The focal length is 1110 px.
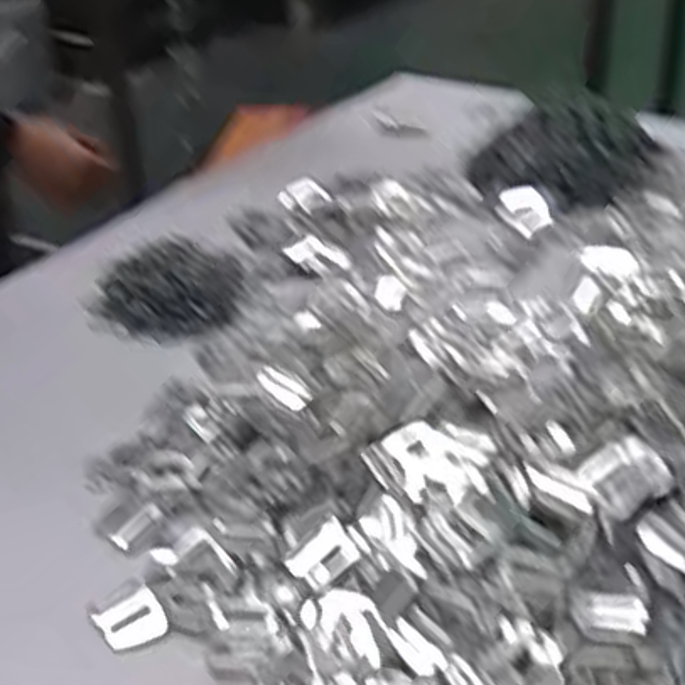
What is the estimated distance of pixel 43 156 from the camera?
1131 millimetres

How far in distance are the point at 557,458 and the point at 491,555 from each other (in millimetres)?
69

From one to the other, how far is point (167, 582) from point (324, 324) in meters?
0.312

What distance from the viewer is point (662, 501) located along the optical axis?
2.006 feet

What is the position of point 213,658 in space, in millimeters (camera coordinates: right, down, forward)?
(-71, 174, 600)

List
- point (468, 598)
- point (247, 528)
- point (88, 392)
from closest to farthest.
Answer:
1. point (468, 598)
2. point (247, 528)
3. point (88, 392)

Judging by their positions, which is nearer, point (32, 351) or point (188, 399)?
point (188, 399)

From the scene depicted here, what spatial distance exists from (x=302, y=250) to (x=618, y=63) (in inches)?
51.96

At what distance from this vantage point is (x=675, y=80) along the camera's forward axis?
2218 mm

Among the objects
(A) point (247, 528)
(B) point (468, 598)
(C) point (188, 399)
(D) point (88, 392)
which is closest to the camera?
(B) point (468, 598)

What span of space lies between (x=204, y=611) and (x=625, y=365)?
0.303 metres

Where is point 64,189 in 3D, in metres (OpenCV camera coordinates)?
(-0.297, -0.163, 1.184)

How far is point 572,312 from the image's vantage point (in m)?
0.878

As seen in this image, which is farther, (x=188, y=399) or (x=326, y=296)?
(x=326, y=296)

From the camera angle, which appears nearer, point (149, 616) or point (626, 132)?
point (149, 616)

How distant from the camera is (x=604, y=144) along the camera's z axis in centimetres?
111.2

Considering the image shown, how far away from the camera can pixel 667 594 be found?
22.88 inches

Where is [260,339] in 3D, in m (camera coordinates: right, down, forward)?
(-0.066, -0.002, 0.888)

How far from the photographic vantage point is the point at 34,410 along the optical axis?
0.875m

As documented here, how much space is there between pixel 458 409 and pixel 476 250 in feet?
1.143

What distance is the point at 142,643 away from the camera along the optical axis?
0.615 m

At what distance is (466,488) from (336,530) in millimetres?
80

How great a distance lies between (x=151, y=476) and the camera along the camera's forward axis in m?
0.730
